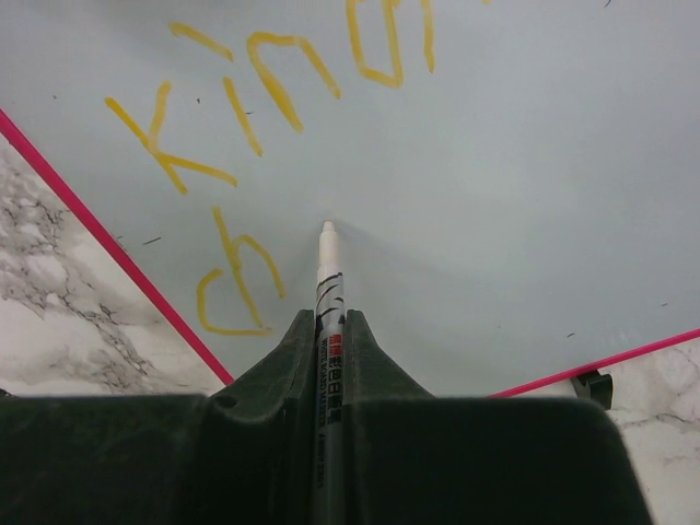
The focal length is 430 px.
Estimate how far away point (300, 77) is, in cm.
15.5
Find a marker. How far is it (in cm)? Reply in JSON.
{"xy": [329, 492], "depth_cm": 8.6}
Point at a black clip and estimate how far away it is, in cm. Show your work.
Pixel: (594, 387)
Opposite edges: (571, 380), (611, 393)
Size in pixels = √((611 - 571)² + (393 - 380)²) = 42 px
Real size ≈ 2.5 cm
Depth = focal length × real size / size in pixels = 430 × 2.5 / 42 = 25.6 cm
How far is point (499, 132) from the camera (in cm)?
17.0
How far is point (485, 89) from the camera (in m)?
0.16
